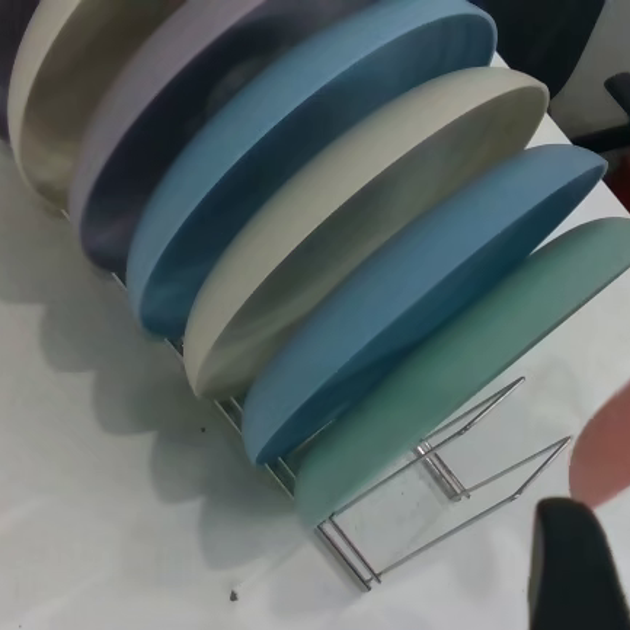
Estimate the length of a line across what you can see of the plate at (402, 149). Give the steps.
Actual size ≈ 15.5 cm
Edge pixels: (185, 355), (512, 71)
Apparent size = √((512 - 185)² + (355 - 71)²) = 433 px
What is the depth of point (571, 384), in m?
0.572
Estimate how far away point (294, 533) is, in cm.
40.6
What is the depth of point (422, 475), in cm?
46.7
